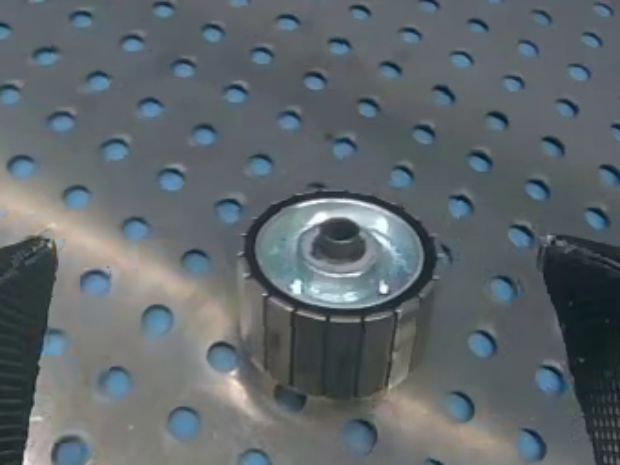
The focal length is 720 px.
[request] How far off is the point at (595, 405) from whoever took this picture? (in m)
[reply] 0.097m from the camera.
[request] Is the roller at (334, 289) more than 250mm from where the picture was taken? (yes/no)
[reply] no
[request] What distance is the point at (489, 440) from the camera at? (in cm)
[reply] Its depth is about 18.9cm.
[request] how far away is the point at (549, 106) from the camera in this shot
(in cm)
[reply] It's about 25.2cm away.
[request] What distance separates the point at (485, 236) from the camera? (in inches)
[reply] The depth is 8.8in.
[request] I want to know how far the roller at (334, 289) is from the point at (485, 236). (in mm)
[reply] My estimate is 80mm.
